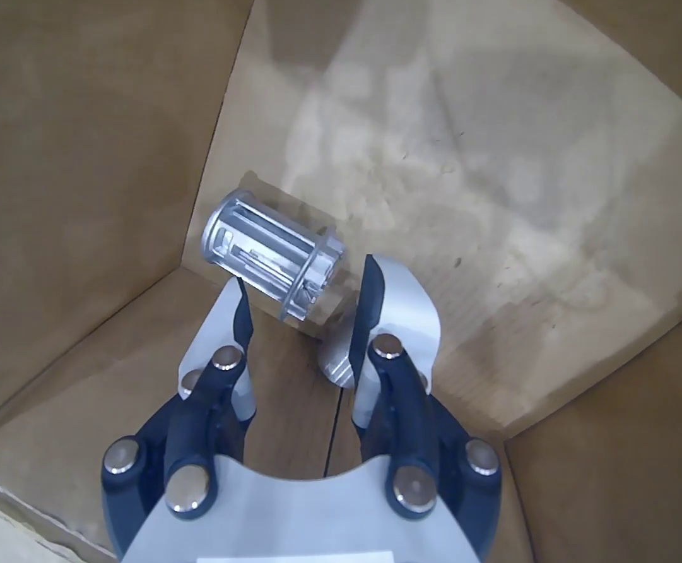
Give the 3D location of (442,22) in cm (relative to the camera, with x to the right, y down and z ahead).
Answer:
(4.5, -11.2, 12.5)

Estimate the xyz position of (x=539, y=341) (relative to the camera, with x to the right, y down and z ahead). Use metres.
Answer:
(0.124, 0.039, 0.199)

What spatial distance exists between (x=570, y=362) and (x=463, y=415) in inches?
3.28

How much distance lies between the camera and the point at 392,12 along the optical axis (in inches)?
4.94

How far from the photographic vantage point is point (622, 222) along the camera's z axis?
0.513ft

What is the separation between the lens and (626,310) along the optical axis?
0.179 m

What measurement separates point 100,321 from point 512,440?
29.1 cm

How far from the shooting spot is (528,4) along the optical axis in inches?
4.63

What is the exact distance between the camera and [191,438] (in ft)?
0.216

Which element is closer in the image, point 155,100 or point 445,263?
point 155,100

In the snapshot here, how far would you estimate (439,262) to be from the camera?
0.182 metres

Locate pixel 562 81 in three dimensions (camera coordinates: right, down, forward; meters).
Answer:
(0.099, -0.088, 0.130)

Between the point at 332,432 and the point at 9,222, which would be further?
the point at 332,432

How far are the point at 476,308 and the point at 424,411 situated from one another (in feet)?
0.442

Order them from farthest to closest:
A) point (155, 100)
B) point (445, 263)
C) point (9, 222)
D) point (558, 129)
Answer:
point (445, 263) > point (558, 129) > point (155, 100) > point (9, 222)

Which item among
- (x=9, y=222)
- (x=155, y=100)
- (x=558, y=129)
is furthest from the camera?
(x=558, y=129)

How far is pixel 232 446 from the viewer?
0.250ft

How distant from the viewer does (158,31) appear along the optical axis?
92 mm

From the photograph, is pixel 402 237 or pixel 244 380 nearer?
pixel 244 380

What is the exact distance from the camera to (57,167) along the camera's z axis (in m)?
0.084

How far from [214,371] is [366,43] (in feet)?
0.495

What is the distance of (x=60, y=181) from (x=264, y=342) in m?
0.142

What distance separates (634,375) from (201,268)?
0.942 feet
